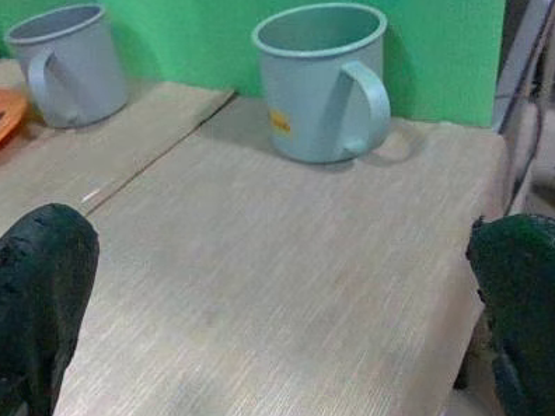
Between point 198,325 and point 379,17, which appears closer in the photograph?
point 198,325

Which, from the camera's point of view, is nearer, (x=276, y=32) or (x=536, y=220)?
(x=536, y=220)

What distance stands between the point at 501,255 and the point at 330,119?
0.886 ft

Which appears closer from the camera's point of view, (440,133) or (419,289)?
(419,289)

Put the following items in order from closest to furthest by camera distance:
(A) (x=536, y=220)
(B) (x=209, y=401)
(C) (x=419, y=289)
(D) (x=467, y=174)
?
(A) (x=536, y=220)
(B) (x=209, y=401)
(C) (x=419, y=289)
(D) (x=467, y=174)

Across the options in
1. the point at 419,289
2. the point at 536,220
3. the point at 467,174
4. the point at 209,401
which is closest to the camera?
the point at 536,220

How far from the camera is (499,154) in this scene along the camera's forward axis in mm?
372

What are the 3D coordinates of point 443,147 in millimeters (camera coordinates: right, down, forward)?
(109, -40, 379)

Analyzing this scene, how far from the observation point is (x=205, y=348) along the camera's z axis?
0.266 metres

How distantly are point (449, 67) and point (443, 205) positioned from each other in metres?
0.102

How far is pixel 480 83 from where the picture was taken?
14.74 inches

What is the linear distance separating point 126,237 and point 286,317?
121 millimetres

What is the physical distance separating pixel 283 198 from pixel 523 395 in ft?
0.892

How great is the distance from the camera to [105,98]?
18.15 inches

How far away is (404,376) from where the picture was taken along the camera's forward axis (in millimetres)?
249

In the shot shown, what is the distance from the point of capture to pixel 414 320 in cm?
26.8

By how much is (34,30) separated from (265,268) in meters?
0.317

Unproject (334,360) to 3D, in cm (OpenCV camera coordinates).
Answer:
(2.5, 6.7, 25.4)

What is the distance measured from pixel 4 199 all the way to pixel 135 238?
4.78 inches

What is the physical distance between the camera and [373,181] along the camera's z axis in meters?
0.359

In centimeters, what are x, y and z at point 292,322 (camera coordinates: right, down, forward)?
(0.7, 5.5, 27.4)

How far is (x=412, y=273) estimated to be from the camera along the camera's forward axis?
0.954ft

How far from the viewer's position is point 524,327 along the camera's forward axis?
0.280 feet
